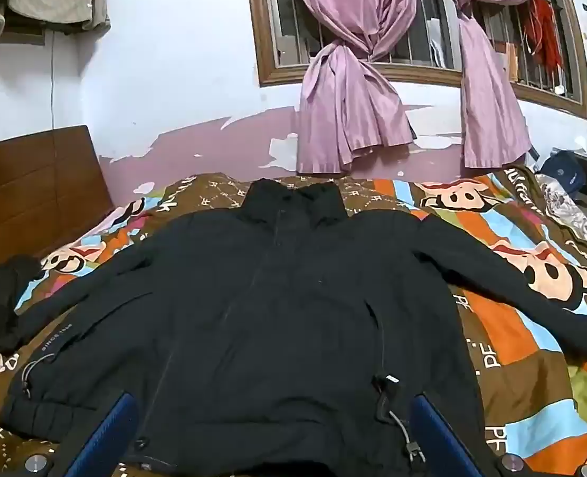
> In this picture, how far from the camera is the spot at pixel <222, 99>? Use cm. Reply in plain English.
The camera is separated from the spot at pixel <222, 99> by 133.8 centimetres.
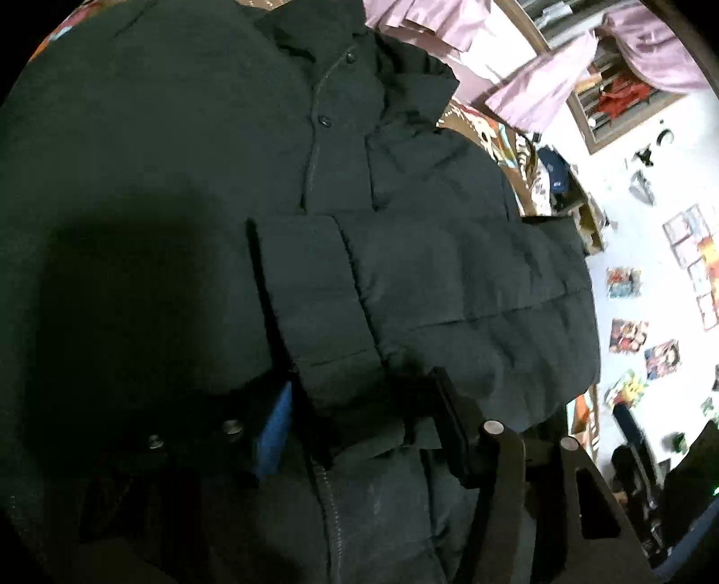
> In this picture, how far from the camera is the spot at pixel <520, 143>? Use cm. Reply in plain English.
The camera is separated from the spot at pixel <520, 143> by 87.1 centimetres.
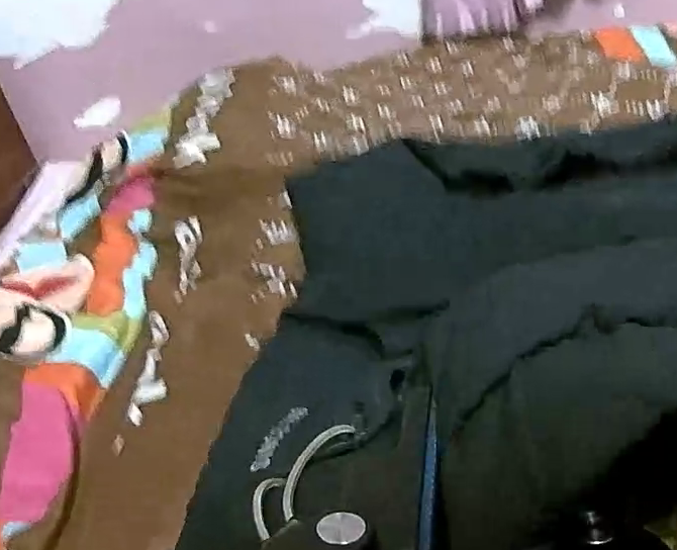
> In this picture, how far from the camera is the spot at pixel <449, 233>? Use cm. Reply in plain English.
The camera is separated from the spot at pixel <449, 233> by 47.5 centimetres.
